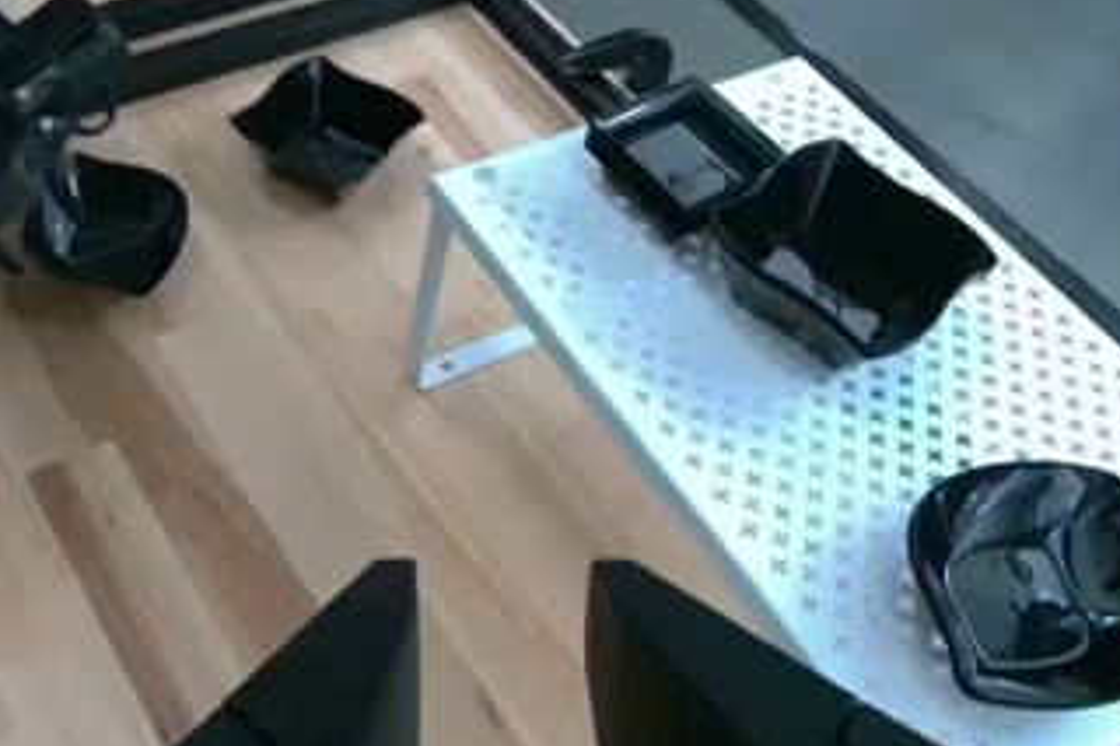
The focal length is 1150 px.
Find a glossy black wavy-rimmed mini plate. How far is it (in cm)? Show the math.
Pixel: (1044, 576)
Edges: (1003, 467), (1097, 701)
Apparent span = sqrt((1097 - 1003)**2 + (701 - 467)**2) = 252 px
Physical span ~ 8.0 cm
Distance = focal length * physical span / apparent span = 1150 * 8.0 / 252 = 36.5 cm
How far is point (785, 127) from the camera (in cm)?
53.3
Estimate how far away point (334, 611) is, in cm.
9.1
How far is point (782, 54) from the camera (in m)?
2.299
